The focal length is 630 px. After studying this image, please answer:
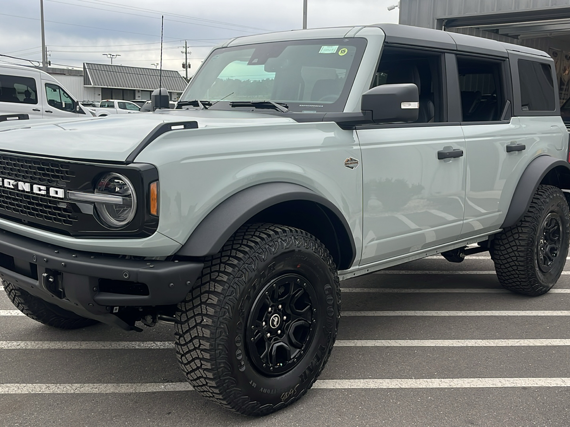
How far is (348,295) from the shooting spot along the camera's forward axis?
513cm

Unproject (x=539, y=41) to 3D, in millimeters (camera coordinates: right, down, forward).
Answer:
(7485, -5073, 18571)

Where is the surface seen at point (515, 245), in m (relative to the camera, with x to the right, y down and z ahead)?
(1.75, 0.24, 4.80)

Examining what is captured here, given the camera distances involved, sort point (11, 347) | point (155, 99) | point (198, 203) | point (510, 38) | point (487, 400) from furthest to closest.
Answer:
point (510, 38), point (155, 99), point (11, 347), point (487, 400), point (198, 203)

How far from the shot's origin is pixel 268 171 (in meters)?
2.95

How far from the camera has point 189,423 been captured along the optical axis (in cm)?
295

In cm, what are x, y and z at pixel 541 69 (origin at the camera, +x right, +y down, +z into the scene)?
(213, -120, 523)

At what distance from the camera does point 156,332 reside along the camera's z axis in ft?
13.7

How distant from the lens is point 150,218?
101 inches

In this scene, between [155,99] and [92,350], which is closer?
[92,350]

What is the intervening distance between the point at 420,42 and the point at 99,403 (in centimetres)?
283

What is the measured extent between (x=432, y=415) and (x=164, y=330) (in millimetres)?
1914

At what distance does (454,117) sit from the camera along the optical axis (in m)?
4.19

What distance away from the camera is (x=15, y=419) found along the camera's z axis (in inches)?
116

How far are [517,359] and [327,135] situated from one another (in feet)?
5.95

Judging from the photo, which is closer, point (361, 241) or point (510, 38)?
point (361, 241)

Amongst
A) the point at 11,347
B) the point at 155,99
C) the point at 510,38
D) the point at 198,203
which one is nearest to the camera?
the point at 198,203

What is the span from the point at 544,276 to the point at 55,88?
16.5m

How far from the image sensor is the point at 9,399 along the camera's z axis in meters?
3.15

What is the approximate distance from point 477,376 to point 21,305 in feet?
8.96

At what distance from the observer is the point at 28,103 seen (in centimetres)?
1768

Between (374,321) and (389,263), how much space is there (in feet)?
2.55
